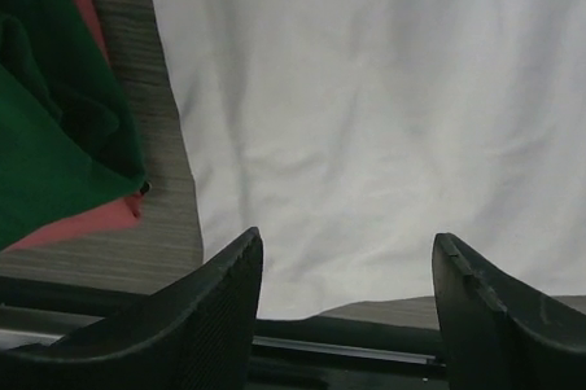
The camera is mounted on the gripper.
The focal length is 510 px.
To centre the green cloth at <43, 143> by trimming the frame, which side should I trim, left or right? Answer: Right
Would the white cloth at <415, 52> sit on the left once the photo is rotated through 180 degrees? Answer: Yes
